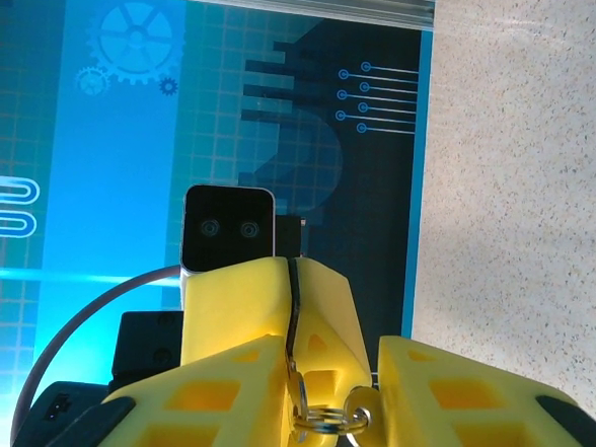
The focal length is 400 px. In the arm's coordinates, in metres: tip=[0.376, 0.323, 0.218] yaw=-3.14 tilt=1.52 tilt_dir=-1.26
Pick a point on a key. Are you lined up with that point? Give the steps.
Key: at (294, 309)
Going straight down, the gripper lands at: (331, 355)
Gap right in the picture: about 0.009 m, after correcting for the viewing angle (in raw pixels, the point is left of the landing spot)
Gap up in the picture: about 0.006 m
Picture right, in the arm's axes = (cos(yaw), sin(yaw)) = (cos(-3.14), sin(-3.14)) = (-1.000, -0.002)
Picture up, in the arm's axes = (-sin(yaw), cos(yaw)) = (0.002, -1.000)
Move = gap right * picture right + gap up * picture up = 0.009 * (-1.000, -0.002) + 0.006 * (0.002, -1.000) = (-0.009, -0.006) m
Goal = tip + move = (0.376, 0.323) + (-0.009, -0.006) = (0.367, 0.317) m
Length of the move = sqrt((-0.009)^2 + (-0.006)^2) = 0.011 m
Lined up (within 0.02 m)? 0.011 < 0.02, so yes
